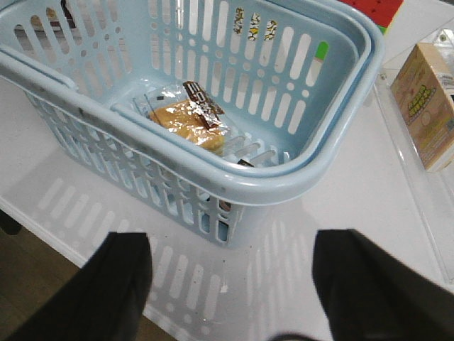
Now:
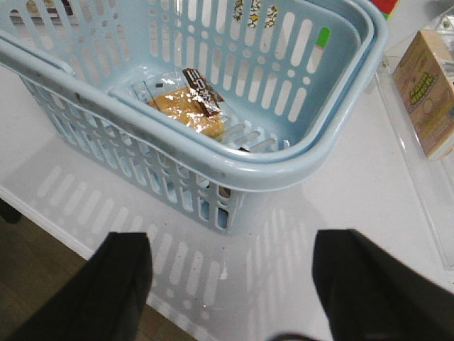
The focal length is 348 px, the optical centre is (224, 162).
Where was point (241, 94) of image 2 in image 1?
[241, 107]
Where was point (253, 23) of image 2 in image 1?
[253, 36]
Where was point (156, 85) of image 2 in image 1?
[157, 98]
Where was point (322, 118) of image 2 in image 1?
[321, 132]
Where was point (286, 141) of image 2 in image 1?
[286, 153]
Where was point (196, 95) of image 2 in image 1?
[196, 108]
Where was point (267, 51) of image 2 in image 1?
[267, 64]
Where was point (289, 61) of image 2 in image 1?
[289, 74]
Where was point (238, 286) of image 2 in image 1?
[239, 299]
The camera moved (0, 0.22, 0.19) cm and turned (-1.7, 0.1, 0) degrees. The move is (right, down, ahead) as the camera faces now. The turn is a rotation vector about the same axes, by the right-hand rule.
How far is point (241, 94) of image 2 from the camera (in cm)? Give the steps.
In image 1: (241, 107)
Lens distortion: small
Without the rotation = (241, 107) rotated by (1.7, -0.1, 0) degrees = (240, 96)
Shift in y = 96 - 94 = 2 px, too small to triangulate
Depth ~ 44.8 cm
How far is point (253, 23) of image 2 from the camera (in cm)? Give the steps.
In image 1: (253, 36)
Lens distortion: small
Without the rotation = (253, 36) rotated by (1.7, -0.1, 0) degrees = (253, 24)
Shift in y = 24 - 23 = 1 px, too small to triangulate
Depth ~ 37.6 cm
